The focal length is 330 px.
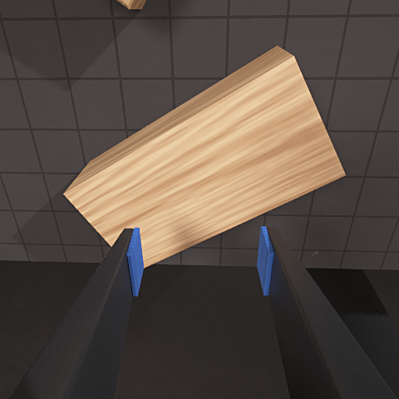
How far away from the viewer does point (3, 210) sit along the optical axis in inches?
7.66

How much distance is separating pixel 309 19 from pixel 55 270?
3.991 feet

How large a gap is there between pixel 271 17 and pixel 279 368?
151.9cm

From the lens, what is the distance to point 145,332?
1319 millimetres

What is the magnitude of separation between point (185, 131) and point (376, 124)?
96 mm

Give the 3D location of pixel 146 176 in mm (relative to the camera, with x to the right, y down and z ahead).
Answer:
(-22, -10, 139)

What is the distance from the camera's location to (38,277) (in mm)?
1190

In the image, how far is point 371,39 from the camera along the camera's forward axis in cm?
14.1

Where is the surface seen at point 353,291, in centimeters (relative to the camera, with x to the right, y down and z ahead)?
(19.6, 11.8, 42.0)

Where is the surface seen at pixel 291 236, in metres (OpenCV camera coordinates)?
(0.055, 0.022, 0.195)

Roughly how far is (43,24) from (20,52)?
0.017 m

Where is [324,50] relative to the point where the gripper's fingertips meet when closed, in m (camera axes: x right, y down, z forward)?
(0.054, -0.082, 0.025)

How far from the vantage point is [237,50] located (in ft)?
0.478

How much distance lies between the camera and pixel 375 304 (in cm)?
40.8

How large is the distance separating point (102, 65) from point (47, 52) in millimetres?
25

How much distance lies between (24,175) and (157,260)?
90mm

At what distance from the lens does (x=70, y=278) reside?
1.187 metres

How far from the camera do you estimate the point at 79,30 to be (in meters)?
0.144

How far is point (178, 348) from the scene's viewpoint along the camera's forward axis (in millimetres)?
1358
